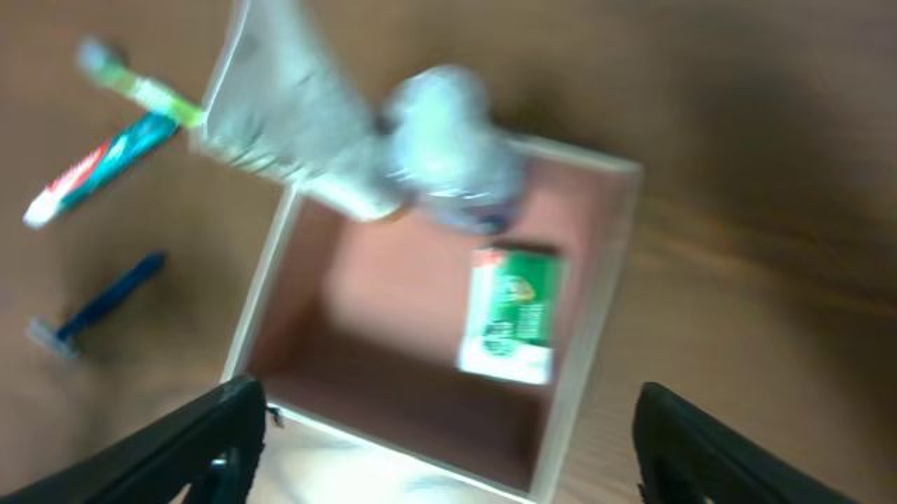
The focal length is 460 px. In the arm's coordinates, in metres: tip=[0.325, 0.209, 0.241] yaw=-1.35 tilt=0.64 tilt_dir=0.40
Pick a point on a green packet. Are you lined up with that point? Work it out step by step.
Green packet: pixel (506, 345)
Where the gripper would land if it went straight down: (490, 366)
Gap right in the picture ≈ 0.012 m
Gap up in the picture ≈ 0.015 m
Picture right, in the arm's axes = (cos(yaw), sin(yaw)) = (cos(-1.35), sin(-1.35)) = (0.219, -0.976)
Picture up, in the arm's axes = (-sin(yaw), cos(yaw)) = (0.976, 0.219)
Move = gap right × picture right + gap up × picture up = 0.012 × (0.219, -0.976) + 0.015 × (0.976, 0.219) = (0.017, -0.008) m
Target = tip + move = (0.325, 0.209) + (0.017, -0.008) = (0.342, 0.201) m
Length of the move = √(0.017² + (-0.008)²) = 0.019 m
Lined up (within 0.02 m)? 0.019 < 0.02, so yes
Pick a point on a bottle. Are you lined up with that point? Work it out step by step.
Bottle: pixel (456, 165)
Where the gripper would land if it went straight down: (490, 366)
Gap right in the picture ≈ -0.011 m
Gap up in the picture ≈ 0.104 m
Picture right, in the arm's axes = (cos(yaw), sin(yaw)) = (cos(-1.35), sin(-1.35)) = (0.219, -0.976)
Picture up, in the arm's axes = (-sin(yaw), cos(yaw)) = (0.976, 0.219)
Move = gap right × picture right + gap up × picture up = -0.011 × (0.219, -0.976) + 0.104 × (0.976, 0.219) = (0.099, 0.034) m
Target = tip + move = (0.325, 0.209) + (0.099, 0.034) = (0.424, 0.243) m
Length of the move = √(0.099² + 0.034²) = 0.105 m
Lined up (within 0.02 m)? 0.105 ≥ 0.02, so no
